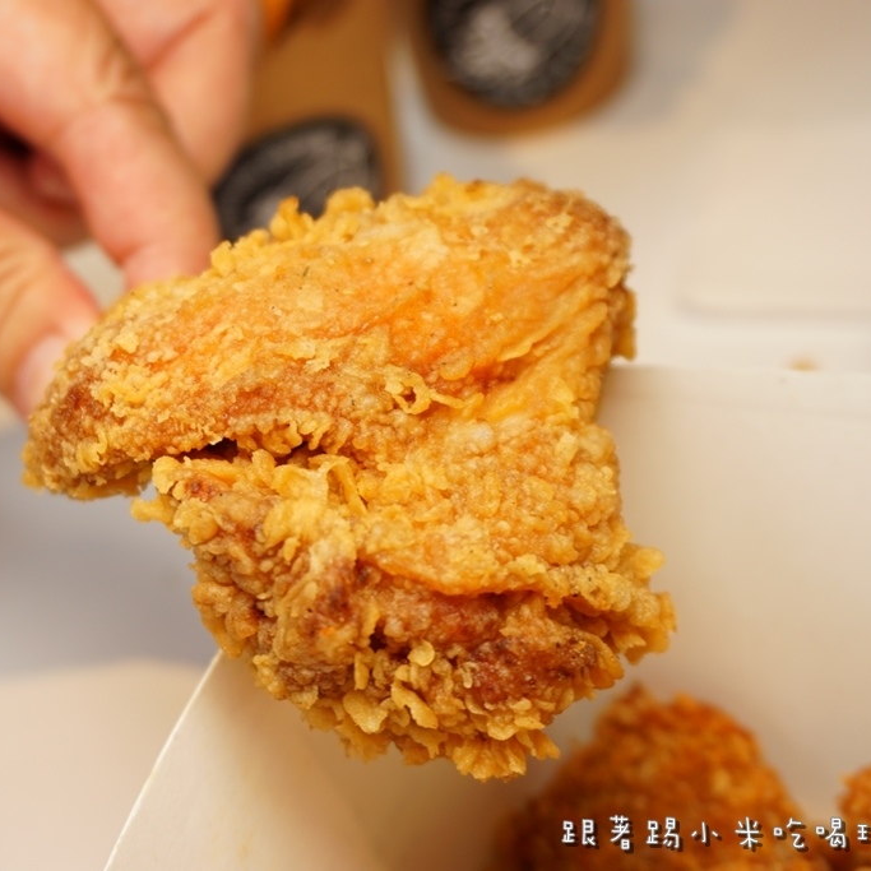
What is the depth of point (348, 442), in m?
0.207
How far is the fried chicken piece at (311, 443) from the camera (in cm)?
23.0
